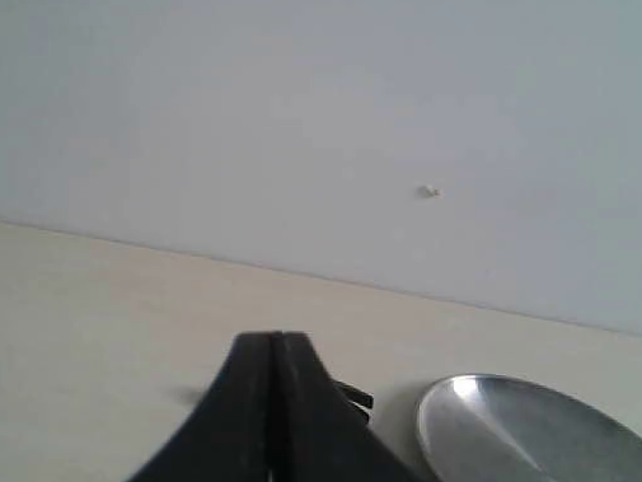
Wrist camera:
[request] Sideways move to line up with the plate seen at 546,461, please. Give it in m. Roughly is fine. Return JSON. Positive means left.
[reply] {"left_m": -0.21}
[request] In the gripper's own coordinates, how far up or down is the plate seen at 546,461 from its approach axis? Give it in m. Roughly is fine. Return JSON. Use signs: + is up.
[reply] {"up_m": -0.27}
[request] How far forward of the tool tip is the plate seen at 546,461, along the tool axis? Give it in m. Roughly is fine. Return JSON.
[reply] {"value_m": 0.28}
